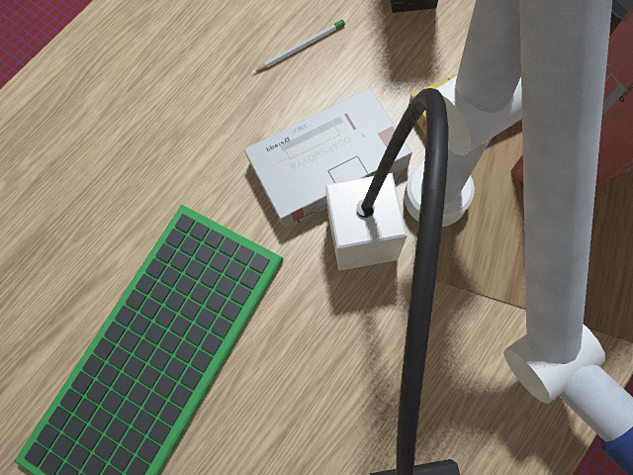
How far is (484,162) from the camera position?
56.3 cm

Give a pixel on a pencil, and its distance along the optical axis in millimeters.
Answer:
(301, 46), 617 millimeters

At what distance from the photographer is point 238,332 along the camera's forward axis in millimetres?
514

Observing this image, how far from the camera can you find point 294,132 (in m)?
0.550

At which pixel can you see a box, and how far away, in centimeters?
(323, 155), 54.0 centimeters

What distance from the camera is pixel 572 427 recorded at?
48.1cm

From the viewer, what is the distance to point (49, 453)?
0.485 metres

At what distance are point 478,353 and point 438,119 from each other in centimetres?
34.6

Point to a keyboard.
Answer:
(153, 354)

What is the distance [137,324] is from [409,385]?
14.49 inches

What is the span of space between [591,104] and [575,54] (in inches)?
1.25

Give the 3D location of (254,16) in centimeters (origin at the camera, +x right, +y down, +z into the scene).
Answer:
(-7.9, -28.2, 64.3)

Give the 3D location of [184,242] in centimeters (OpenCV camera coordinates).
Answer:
(-14.2, 0.6, 54.0)

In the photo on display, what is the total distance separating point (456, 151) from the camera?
38.2 centimetres

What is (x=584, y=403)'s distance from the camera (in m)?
0.397

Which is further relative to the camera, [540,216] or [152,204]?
[152,204]

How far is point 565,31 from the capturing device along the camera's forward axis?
23.4 centimetres

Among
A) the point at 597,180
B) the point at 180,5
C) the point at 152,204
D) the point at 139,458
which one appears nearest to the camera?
the point at 139,458

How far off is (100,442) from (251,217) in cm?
27.0

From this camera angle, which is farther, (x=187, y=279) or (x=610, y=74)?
(x=187, y=279)
